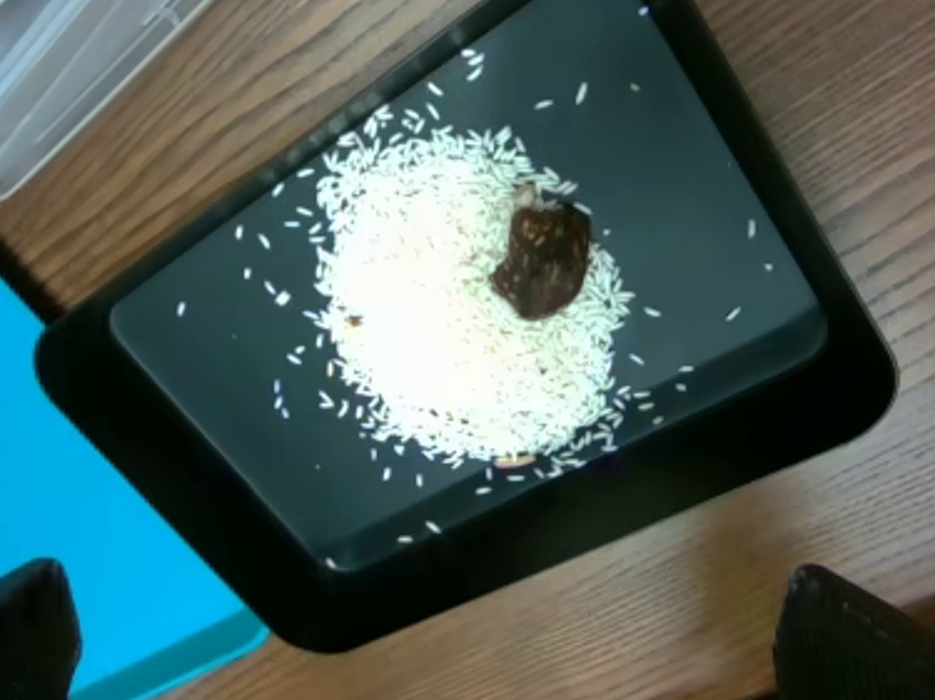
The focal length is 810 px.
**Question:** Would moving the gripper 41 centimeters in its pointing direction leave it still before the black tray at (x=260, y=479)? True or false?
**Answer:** False.

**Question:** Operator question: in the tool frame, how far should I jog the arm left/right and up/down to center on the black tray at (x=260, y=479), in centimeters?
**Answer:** 7.6 centimeters to the left, 15.4 centimeters down.

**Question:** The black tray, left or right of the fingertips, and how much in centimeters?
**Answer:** 7.6 centimeters to the left.

